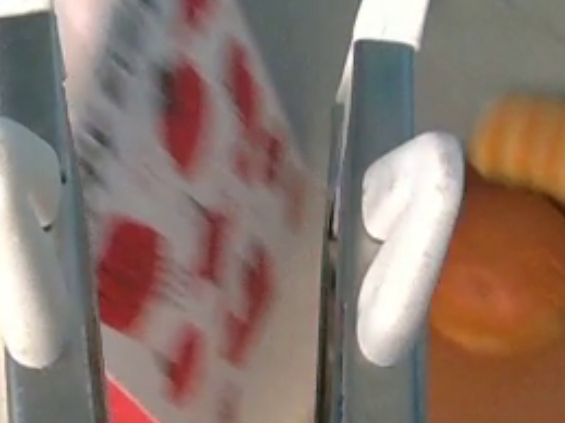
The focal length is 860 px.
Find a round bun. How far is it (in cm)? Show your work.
Position in the image: (513, 284)
Edge pixels: (492, 355), (540, 194)
Size in the image = √((540 - 492)² + (355 - 194)²) = 168 px
Real size ≈ 9.3 cm
Distance from the camera = focal length · real size / size in the image = 860 · 9.3 / 168 = 47.6 cm
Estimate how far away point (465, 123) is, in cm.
56.1
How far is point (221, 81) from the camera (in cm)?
42.3
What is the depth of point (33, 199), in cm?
8.1
